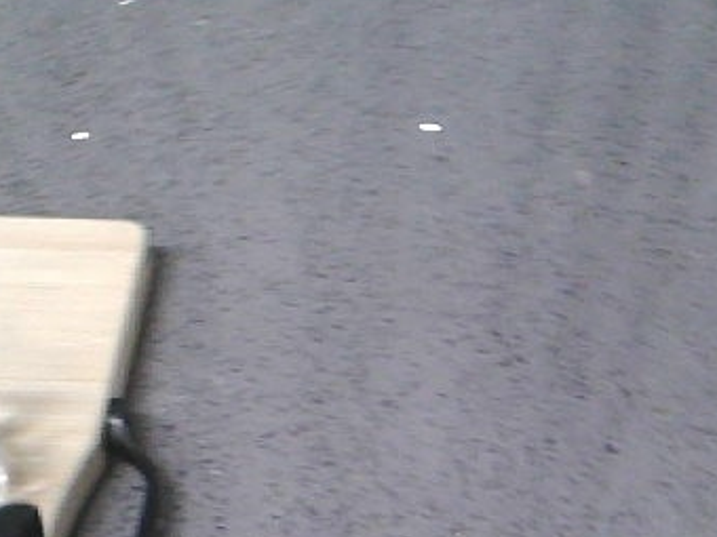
Operator: Taking depth into account, what's the distance between the spot at x=203, y=64 and the grey counter at x=568, y=230?
Robot: Approx. 195 mm.
Operator: What's the z-distance of the spot at x=298, y=9 from the camera?
Robot: Approx. 533 mm.
Operator: Between the spot at x=184, y=512 and the grey counter at x=568, y=230, which is nearer the lens?
Robot: The spot at x=184, y=512.
Operator: If I'm looking through this camera, how far away is the spot at x=81, y=331?
Robot: Approx. 351 mm.
Operator: Estimate the distance between the camera and the spot at x=640, y=43.
Robot: Approx. 517 mm.
Operator: Given the spot at x=203, y=64 and the spot at x=146, y=279, return the one closer to the camera.
Robot: The spot at x=146, y=279.
Operator: Can you estimate how far the spot at x=81, y=331 is from the spot at x=509, y=129?
Robot: Approx. 215 mm.
Operator: How far apart are the spot at x=640, y=43 and the spot at x=298, y=9 in real space, point to point?
Robot: Approx. 174 mm.
